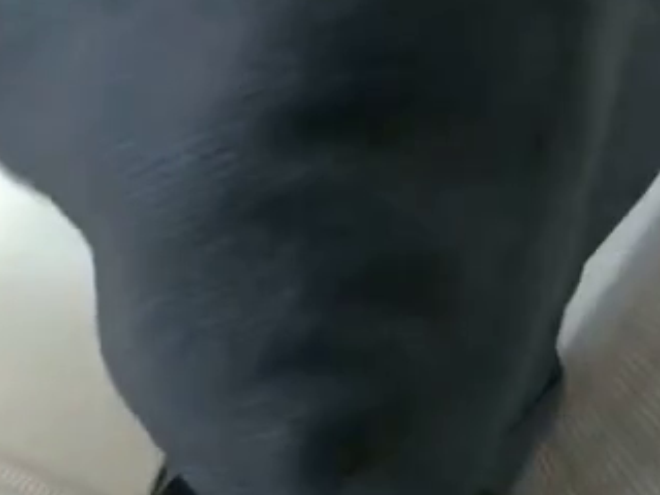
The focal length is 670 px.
* **depth of the spot at (506, 209) (meters):** 0.081
* **lens-to-spot at (458, 458) distance (meters):** 0.072
* **the spot at (211, 403) distance from lens (meters):** 0.068
* **lens-to-spot at (182, 401) distance (meters):** 0.069
* **distance from camera to the spot at (188, 465) (meters):** 0.068
* **depth at the spot at (535, 40) (meters):** 0.082
* **measured depth of the spot at (407, 221) (meters):** 0.074
